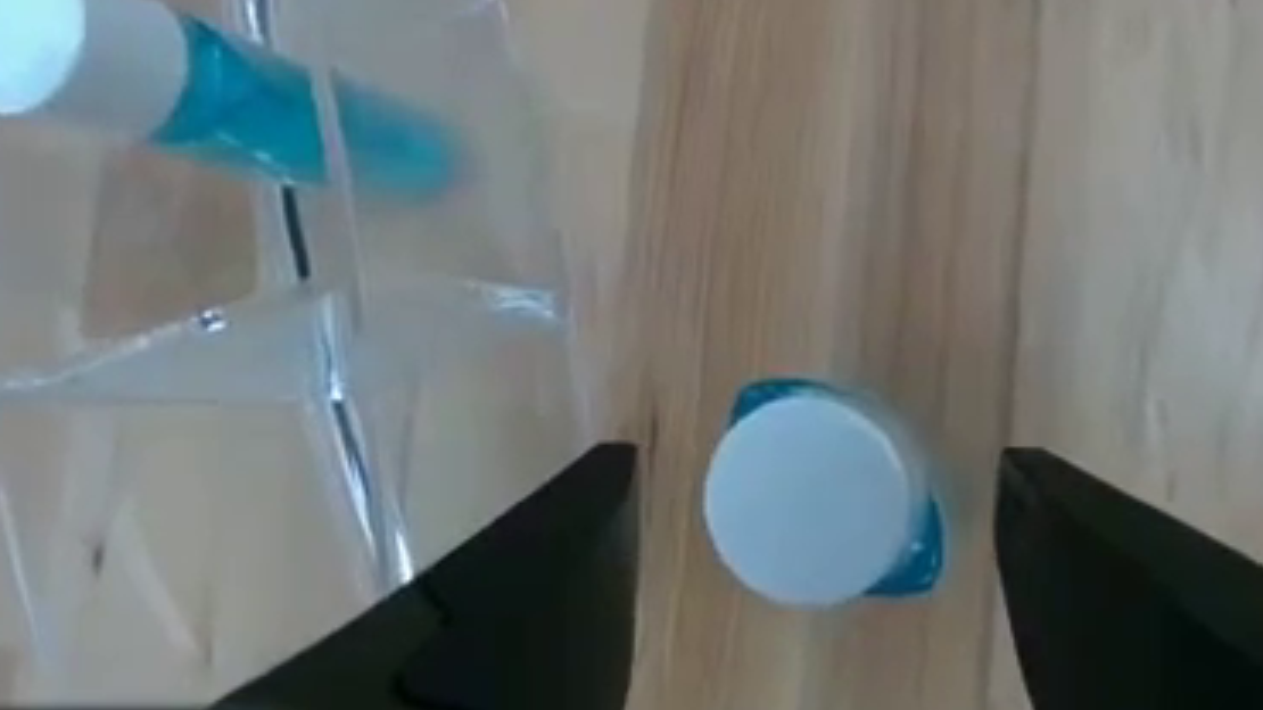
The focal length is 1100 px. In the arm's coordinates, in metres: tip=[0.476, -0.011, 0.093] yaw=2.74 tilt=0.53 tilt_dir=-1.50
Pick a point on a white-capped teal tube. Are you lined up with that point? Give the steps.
White-capped teal tube: at (814, 503)
Spot straight below the gripper: (828, 481)
Error right in the image: about -0.002 m
Error up in the image: about -0.003 m
Image right, in the arm's axes = (cos(yaw), sin(yaw)) = (cos(2.74), sin(2.74)) = (-0.920, 0.391)
Image up, in the arm's axes = (-sin(yaw), cos(yaw)) = (-0.391, -0.920)
Move = error right * image right + error up * image up = -0.002 * (-0.920, 0.391) + (-0.003) * (-0.391, -0.920) = (0.003, 0.002) m
Target = tip + move = (0.476, -0.011) + (0.003, 0.002) = (0.479, -0.009) m
Length of the move = sqrt(0.003^2 + 0.002^2) = 0.004 m
Lined up (within 0.02 m)? 0.004 < 0.02, so yes
